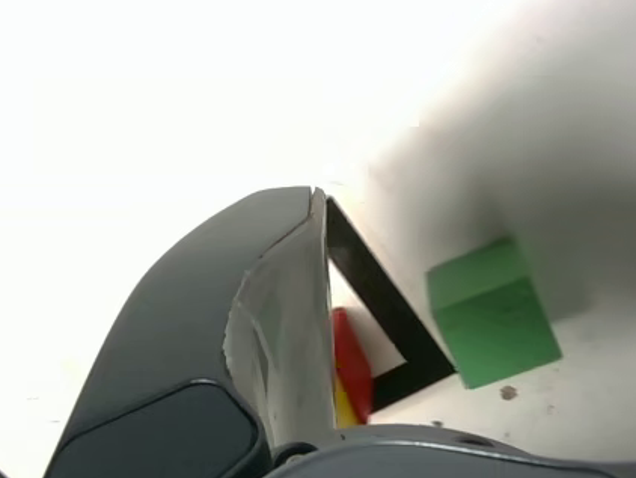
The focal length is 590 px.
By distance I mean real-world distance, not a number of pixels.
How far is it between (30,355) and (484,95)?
10.28 inches

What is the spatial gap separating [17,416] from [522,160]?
0.300 meters

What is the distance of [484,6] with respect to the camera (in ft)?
0.720

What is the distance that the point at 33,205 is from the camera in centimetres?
27.7

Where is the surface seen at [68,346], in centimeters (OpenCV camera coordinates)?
(-13.0, 5.6, 30.6)

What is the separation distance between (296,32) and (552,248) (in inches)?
5.49

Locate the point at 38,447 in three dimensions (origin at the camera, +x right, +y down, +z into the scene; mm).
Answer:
(-162, 121, 337)

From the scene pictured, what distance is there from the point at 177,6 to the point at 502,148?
0.142 m

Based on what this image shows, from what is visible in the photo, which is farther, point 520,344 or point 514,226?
point 514,226

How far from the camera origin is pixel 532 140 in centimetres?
23.6

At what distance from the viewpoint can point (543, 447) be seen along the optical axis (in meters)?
0.291

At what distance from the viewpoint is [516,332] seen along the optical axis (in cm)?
22.4

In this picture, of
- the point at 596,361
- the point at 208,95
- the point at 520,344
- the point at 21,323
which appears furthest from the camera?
the point at 21,323

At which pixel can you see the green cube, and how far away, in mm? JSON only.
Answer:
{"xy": [492, 311], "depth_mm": 223}

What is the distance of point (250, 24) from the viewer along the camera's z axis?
23.3 centimetres

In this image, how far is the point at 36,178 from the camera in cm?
27.1

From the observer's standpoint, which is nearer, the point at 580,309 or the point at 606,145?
the point at 606,145

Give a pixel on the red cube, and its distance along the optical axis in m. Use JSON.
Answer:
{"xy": [353, 356], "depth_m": 0.271}

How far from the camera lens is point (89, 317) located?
297 mm

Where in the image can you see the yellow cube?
(342, 404)
